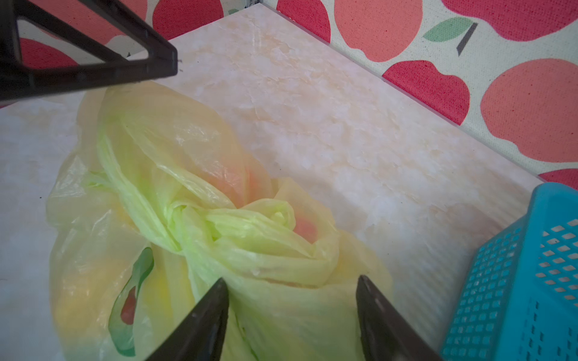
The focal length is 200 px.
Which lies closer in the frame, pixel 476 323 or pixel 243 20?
pixel 476 323

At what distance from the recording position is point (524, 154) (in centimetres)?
37.0

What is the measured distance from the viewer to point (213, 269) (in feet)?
0.29

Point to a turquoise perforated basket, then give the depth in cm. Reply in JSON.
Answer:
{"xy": [531, 281], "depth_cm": 15.7}

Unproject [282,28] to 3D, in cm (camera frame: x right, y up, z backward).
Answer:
(-2.5, 31.7, -47.8)

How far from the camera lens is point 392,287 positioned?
0.24 m

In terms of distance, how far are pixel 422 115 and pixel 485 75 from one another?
0.11m

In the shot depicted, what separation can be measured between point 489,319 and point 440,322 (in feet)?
0.23

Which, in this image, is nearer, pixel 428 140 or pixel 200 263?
pixel 200 263

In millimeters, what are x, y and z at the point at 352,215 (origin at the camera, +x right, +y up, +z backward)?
(83, -57, -280)

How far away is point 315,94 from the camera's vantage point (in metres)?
0.38

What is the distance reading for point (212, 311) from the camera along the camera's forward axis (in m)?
0.08

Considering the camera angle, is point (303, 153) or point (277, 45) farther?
point (277, 45)

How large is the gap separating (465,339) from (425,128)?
0.30m

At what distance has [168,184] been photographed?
0.12m

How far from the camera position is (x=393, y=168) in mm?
324

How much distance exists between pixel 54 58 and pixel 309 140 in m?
0.47

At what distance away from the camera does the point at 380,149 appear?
13.36 inches
